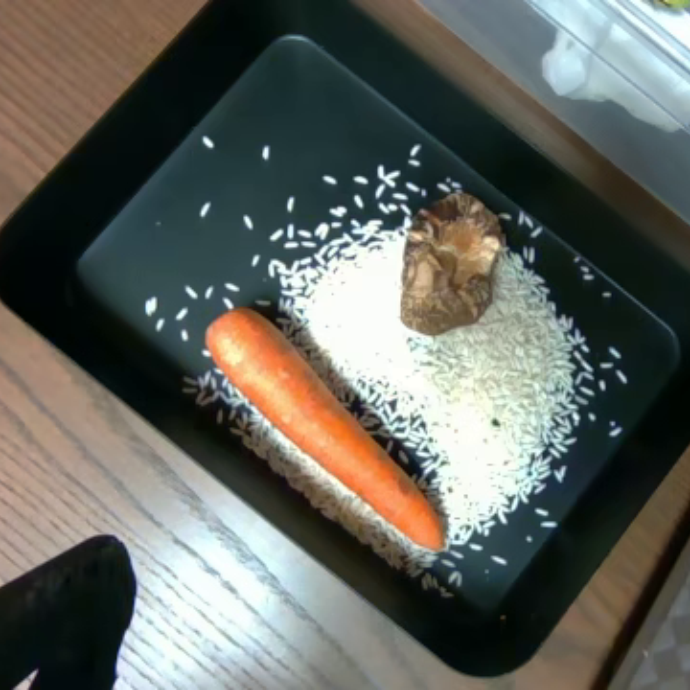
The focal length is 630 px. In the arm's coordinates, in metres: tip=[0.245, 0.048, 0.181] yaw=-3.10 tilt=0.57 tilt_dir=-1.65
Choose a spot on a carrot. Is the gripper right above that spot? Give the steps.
Carrot: at (259, 361)
Going straight down, the gripper lands at: (392, 467)
Error right in the image ~ -0.055 m
Error up in the image ~ 0.043 m
Image right, in the arm's axes = (cos(yaw), sin(yaw)) = (cos(-3.10), sin(-3.10)) = (-0.999, -0.042)
Image up, in the arm's axes = (-sin(yaw), cos(yaw)) = (0.042, -0.999)
Move = error right * image right + error up * image up = -0.055 * (-0.999, -0.042) + 0.043 * (0.042, -0.999) = (0.057, -0.041) m
New position = tip + move = (0.245, 0.048) + (0.057, -0.041) = (0.302, 0.007) m
Distance to move = sqrt(0.057**2 + (-0.041)**2) = 0.070 m
Lined up (within 0.02 m)? 0.070 >= 0.02, so no
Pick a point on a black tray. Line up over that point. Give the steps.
Black tray: at (106, 242)
Going straight down, the gripper lands at: (392, 467)
Error right in the image ~ -0.132 m
Error up in the image ~ 0.099 m
Image right, in the arm's axes = (cos(yaw), sin(yaw)) = (cos(-3.10), sin(-3.10)) = (-0.999, -0.042)
Image up, in the arm's axes = (-sin(yaw), cos(yaw)) = (0.042, -0.999)
Move = error right * image right + error up * image up = -0.132 * (-0.999, -0.042) + 0.099 * (0.042, -0.999) = (0.136, -0.093) m
New position = tip + move = (0.245, 0.048) + (0.136, -0.093) = (0.381, -0.045) m
Distance to move = sqrt(0.136**2 + (-0.093)**2) = 0.165 m
Already lined up (within 0.02 m)? 0.165 >= 0.02, so no
